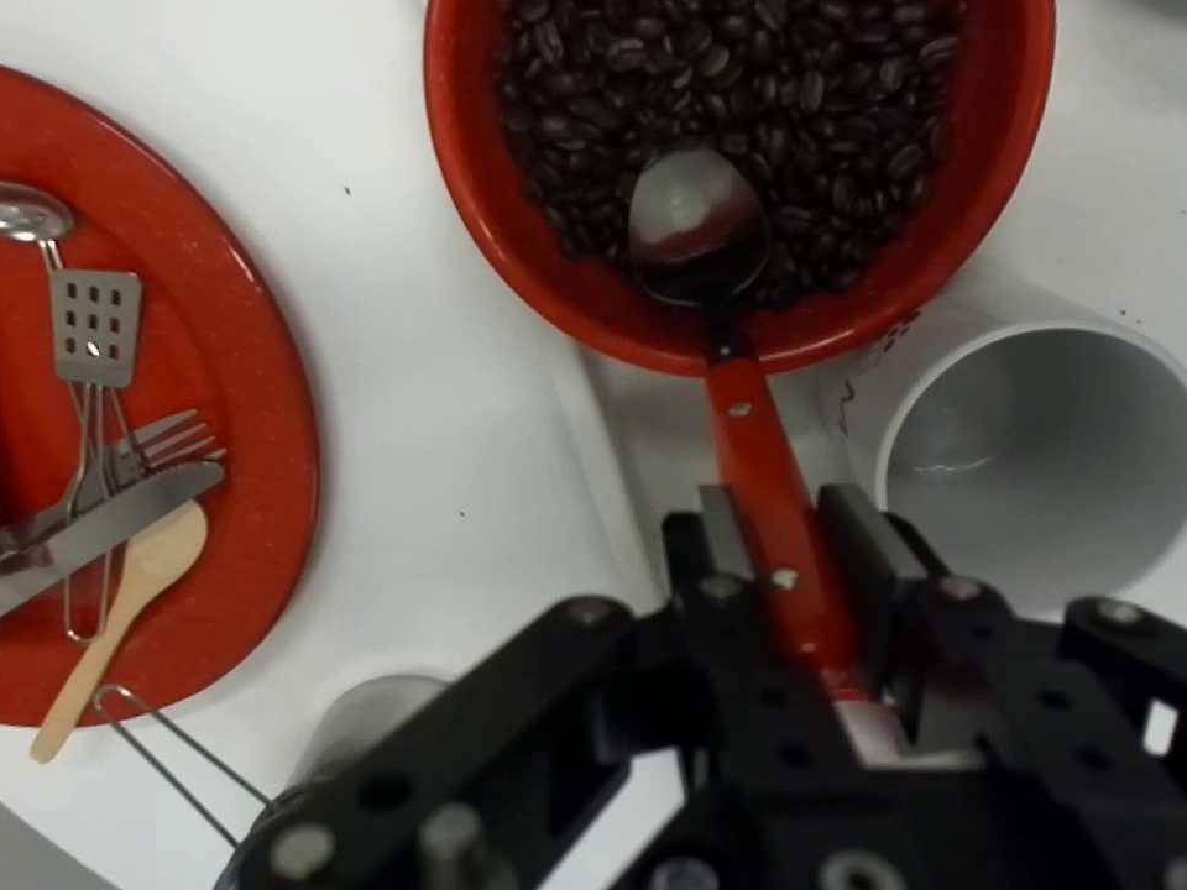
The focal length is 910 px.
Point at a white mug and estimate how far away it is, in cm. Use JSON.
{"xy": [1020, 415], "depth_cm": 30.6}
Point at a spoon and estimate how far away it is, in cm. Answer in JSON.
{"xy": [695, 211], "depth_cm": 24.4}
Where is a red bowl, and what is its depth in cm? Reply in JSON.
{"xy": [575, 292], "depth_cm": 26.7}
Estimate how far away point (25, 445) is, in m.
0.349
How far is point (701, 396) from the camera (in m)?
0.328
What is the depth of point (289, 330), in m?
0.329
